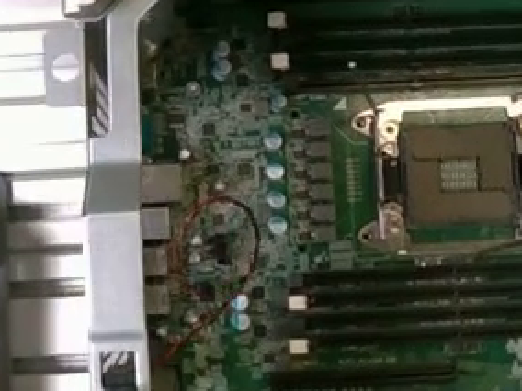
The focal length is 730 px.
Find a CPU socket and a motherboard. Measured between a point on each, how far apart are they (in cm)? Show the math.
CPU socket: pixel (469, 177), depth ≈ 36.1 cm
Motherboard: pixel (432, 296), depth ≈ 35.6 cm
Difference in the image plane ≈ 6.2 cm
Depth difference = 36.1 - 35.6 = 0.5 cm
Distance = √(difference in the image plane² + depth difference²) = √(6.2² + 0.5²) = 6.2 cm
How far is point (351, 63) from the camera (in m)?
0.363
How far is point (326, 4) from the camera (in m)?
0.366
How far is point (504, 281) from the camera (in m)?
0.356
